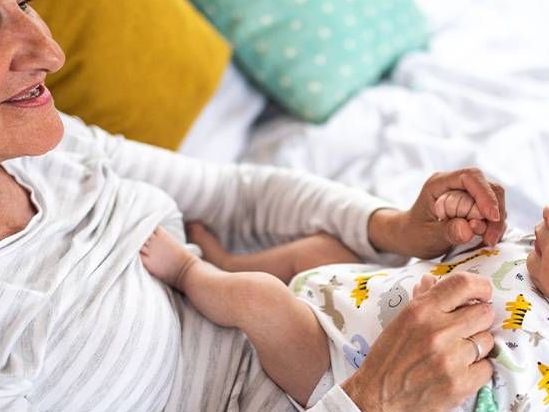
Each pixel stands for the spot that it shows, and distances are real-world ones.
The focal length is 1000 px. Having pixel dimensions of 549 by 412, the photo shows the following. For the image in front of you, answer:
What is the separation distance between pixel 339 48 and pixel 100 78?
0.52m

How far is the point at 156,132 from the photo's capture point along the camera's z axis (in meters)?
1.67

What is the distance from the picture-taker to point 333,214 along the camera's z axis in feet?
4.72

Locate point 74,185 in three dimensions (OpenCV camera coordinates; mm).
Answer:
(-252, -26, 1280)

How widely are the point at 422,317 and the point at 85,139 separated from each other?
59 cm

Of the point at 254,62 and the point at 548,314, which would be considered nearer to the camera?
the point at 548,314

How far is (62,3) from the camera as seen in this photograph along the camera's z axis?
5.18 ft

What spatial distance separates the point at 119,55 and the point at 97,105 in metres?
0.09

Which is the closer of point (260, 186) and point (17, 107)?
point (17, 107)

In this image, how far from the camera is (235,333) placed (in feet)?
4.27

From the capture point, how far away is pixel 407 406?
3.35 ft

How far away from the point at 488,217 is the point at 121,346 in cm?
47

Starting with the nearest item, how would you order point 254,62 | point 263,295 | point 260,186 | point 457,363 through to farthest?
point 457,363, point 263,295, point 260,186, point 254,62

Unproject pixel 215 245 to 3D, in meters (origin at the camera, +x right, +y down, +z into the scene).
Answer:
(-0.09, 0.06, 1.53)

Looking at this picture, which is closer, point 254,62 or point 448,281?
point 448,281

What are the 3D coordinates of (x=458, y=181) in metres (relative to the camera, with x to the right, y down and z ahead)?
(0.23, -0.03, 1.25)

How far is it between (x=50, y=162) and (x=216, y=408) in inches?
14.9

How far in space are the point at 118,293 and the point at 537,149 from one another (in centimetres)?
83

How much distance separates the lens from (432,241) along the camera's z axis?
1.30m

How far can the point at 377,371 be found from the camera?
3.40 feet

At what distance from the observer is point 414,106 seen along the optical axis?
188cm

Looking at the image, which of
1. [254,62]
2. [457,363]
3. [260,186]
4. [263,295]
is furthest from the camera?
[254,62]

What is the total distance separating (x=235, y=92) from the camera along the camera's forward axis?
1.92 meters
